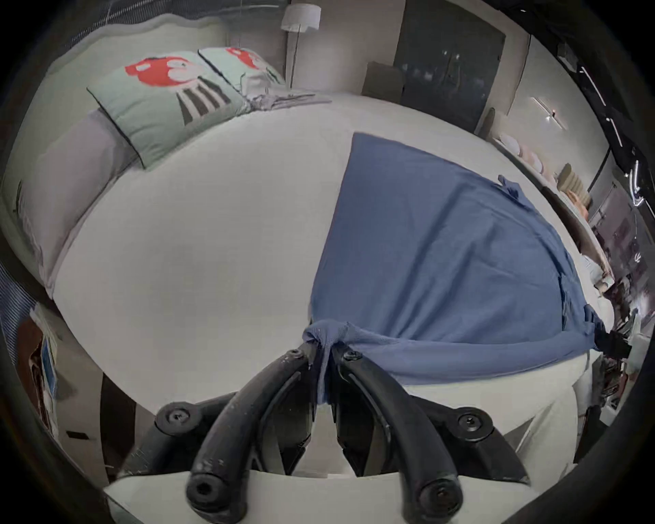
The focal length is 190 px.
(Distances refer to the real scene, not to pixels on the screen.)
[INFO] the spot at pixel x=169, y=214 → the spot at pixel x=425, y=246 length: 307 millimeters
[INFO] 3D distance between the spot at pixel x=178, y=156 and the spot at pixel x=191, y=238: 265 millimeters
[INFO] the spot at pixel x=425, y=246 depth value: 195 millimeters
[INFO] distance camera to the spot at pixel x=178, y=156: 273 millimeters
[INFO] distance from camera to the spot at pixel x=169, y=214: 184 millimeters
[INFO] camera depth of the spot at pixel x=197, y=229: 175 millimeters
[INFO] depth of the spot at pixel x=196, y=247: 162 millimeters
